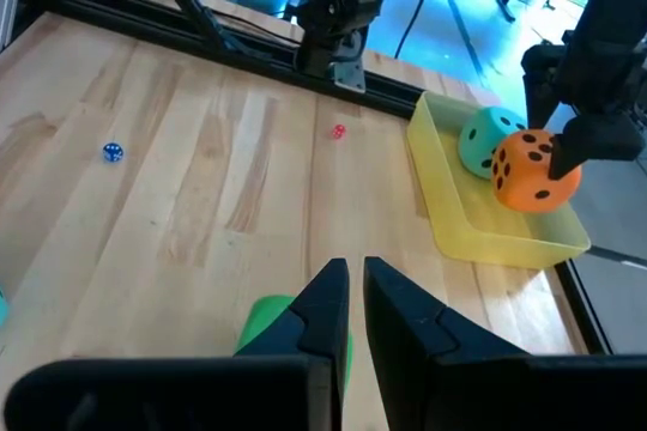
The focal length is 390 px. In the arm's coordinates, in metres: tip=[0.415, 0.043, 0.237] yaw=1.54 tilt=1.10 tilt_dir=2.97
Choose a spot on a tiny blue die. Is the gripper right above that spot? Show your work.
Tiny blue die: at (110, 151)
Going straight down, the gripper lands: below the image
Gap right in the image: about -0.177 m
Gap up in the image: about 0.248 m
Image right, in the arm's axes = (cos(yaw), sin(yaw)) = (cos(1.54), sin(1.54)) = (0.031, 1.000)
Image up, in the arm's axes = (-sin(yaw), cos(yaw)) = (-1.000, 0.031)
Move = gap right * image right + gap up * image up = -0.177 * (0.031, 1.000) + 0.248 * (-1.000, 0.031) = (-0.253, -0.169) m
Goal = tip + move = (0.415, 0.043) + (-0.253, -0.169) = (0.162, -0.126) m
Distance to move = sqrt((-0.253)^2 + (-0.169)^2) = 0.304 m
Lined up (within 0.02 m)? 0.304 >= 0.02, so no
